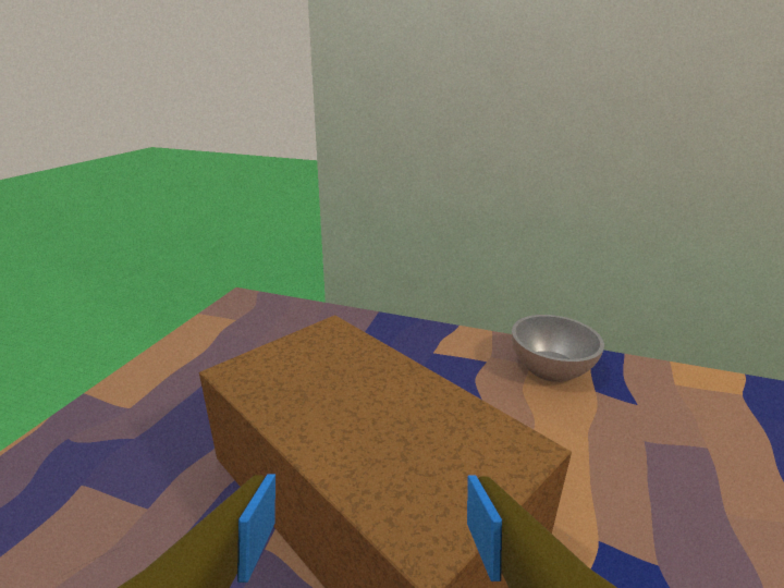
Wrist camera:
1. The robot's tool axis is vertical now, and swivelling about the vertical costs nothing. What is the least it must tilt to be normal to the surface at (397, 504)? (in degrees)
0
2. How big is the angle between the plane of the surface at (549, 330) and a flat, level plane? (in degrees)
68
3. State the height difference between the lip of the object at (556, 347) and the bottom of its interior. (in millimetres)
31
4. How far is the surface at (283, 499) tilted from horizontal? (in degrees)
90
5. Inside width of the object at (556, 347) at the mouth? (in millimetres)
73
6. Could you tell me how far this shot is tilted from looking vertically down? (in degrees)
63
